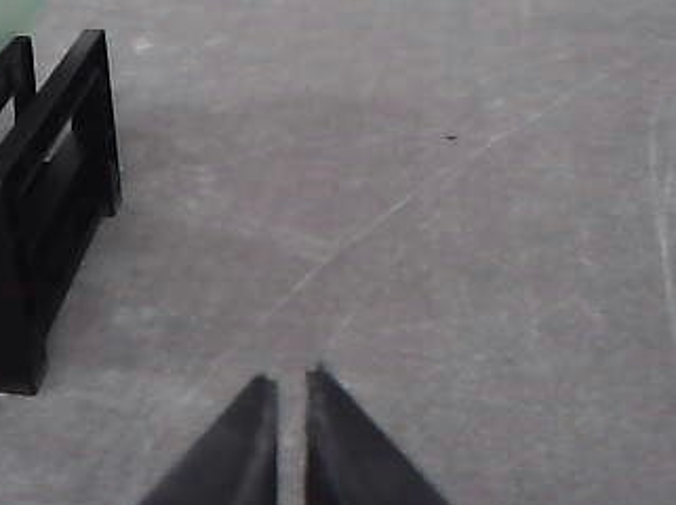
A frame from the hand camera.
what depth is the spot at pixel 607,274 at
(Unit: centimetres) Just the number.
36.5
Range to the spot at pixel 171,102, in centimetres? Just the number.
46.9
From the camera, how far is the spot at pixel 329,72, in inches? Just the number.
19.9
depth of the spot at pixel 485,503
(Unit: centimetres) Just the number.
27.3
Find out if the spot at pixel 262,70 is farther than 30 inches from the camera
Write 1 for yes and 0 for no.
0
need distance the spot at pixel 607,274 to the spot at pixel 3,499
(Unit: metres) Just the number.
0.225
